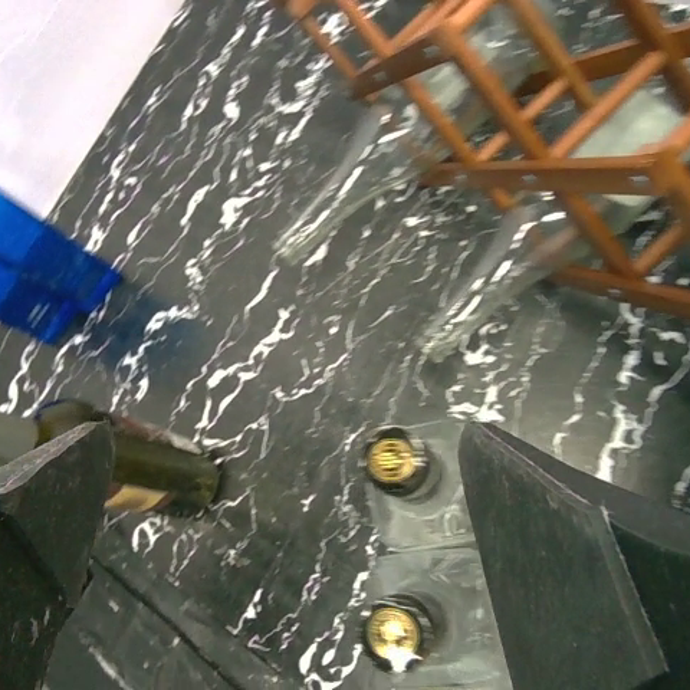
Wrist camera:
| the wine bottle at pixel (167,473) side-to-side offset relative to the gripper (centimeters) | 10.0 to the left |
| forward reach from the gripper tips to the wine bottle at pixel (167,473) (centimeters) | 17.4 |
